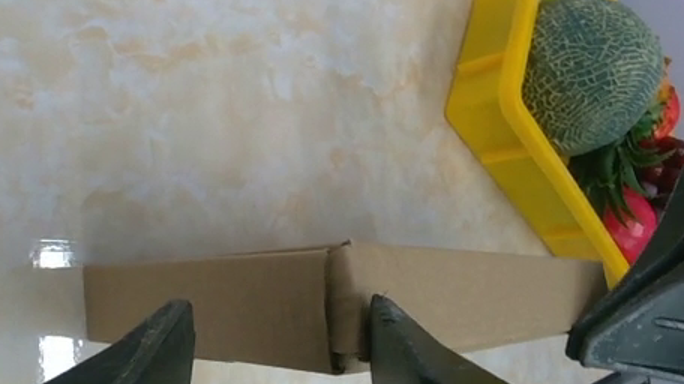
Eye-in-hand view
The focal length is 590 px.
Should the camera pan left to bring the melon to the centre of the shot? no
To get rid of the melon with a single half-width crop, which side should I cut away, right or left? right
